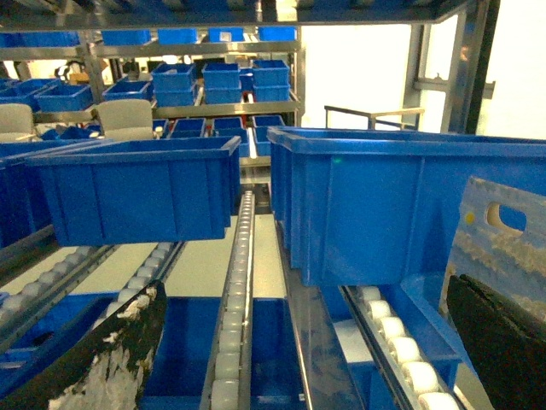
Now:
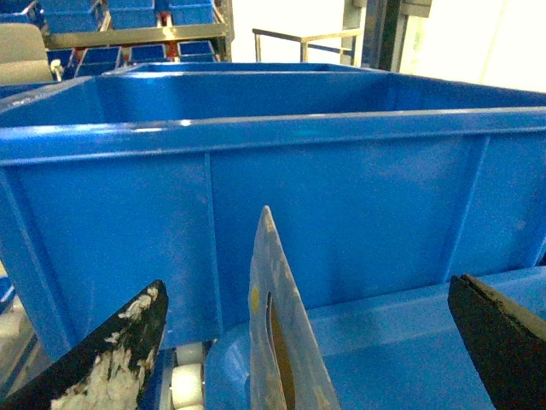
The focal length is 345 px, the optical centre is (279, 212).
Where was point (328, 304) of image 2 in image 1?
hidden
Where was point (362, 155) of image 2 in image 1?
[503, 169]
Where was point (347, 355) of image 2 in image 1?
hidden
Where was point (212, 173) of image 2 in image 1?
[423, 171]
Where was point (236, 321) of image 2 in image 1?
[413, 273]
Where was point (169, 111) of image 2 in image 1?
hidden
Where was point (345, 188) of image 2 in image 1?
hidden
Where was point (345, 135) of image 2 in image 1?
[498, 155]
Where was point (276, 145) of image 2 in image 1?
[459, 158]
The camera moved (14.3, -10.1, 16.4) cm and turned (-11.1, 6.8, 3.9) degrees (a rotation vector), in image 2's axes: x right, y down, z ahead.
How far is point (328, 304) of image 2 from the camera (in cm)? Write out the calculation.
Same point in image 1: hidden, so can't triangulate
Depth by eye ≈ 28.1 cm
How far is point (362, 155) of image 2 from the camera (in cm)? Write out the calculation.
Same point in image 1: (503, 169)
Lens distortion: small
With the camera's turn undone = (503, 169) rotated by (11.1, -6.8, -3.9) degrees = (452, 90)
Shift in x = 452 - 362 = 90 px
Pixels from centre = 452 - 279 = 173 px
Depth = (focal length × move right - pixels from centre × move ahead) / shift = (345 × 14.3 - 173 × 16.4) / 90 = (4933.5 - 2837.2) / 90 = 2096.3 / 90 = 23.3 cm
